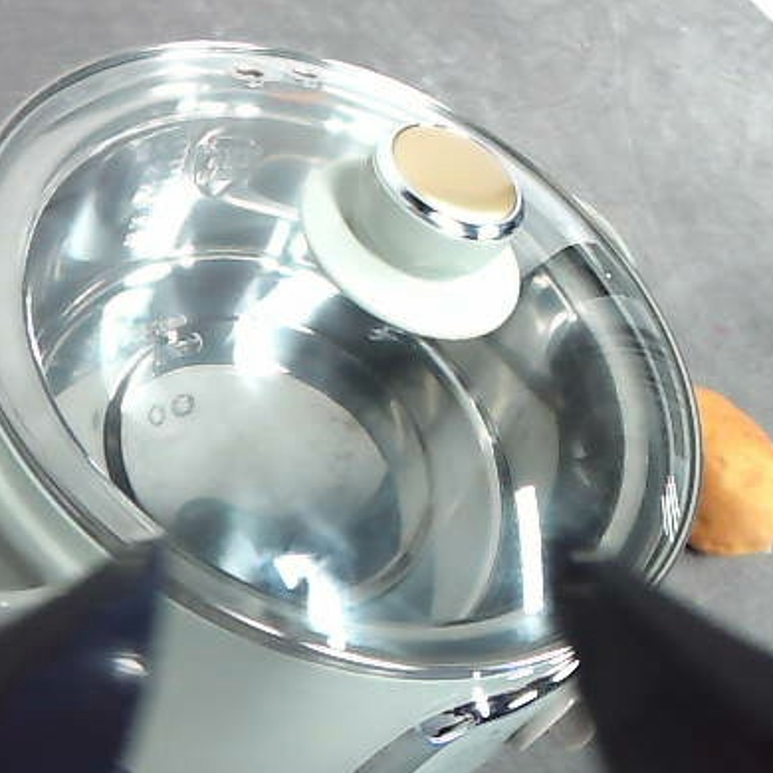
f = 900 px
Input: When swapping the lid near (296, 328) and the potato near (742, 510), which object travels toward the left of the frame: the potato near (742, 510) or the lid near (296, 328)? Answer in JSON.
Output: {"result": "the potato"}
Input: Treating the image as a 2D array with row 0 at the bottom, is the potato near (742, 510) in a higher-numbered row than the lid near (296, 328)? Answer in JSON.
Output: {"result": "no"}
Input: Suppose the lens faces north horizontally: is the potato near (742, 510) more to the west or east of the image centre? Answer in JSON.
Output: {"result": "east"}
